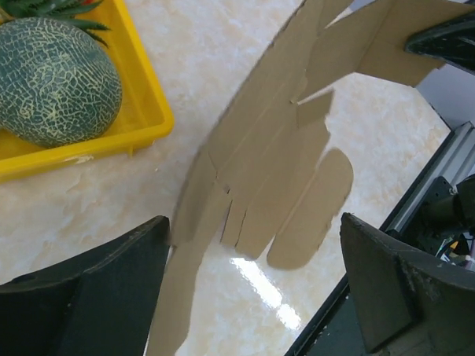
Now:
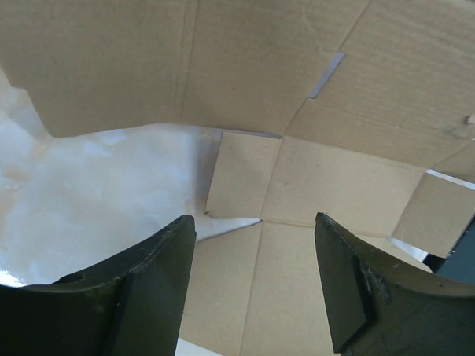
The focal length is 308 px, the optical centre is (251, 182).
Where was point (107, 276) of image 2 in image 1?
on the gripper
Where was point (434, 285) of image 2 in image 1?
on the gripper
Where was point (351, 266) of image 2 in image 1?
on the gripper
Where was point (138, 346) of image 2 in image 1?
on the gripper
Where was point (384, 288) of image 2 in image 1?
on the gripper
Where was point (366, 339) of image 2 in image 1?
on the gripper
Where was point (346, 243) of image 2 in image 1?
on the gripper
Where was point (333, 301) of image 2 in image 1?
on the gripper
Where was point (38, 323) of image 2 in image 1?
on the gripper
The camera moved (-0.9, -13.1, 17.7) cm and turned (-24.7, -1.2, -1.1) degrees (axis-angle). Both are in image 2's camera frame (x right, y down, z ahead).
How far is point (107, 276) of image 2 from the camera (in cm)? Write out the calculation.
In image 1: it moves with the camera, so can't triangulate
Depth ~ 7.6 cm
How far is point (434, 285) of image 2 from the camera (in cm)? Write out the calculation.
In image 1: it moves with the camera, so can't triangulate
Depth ~ 6.5 cm
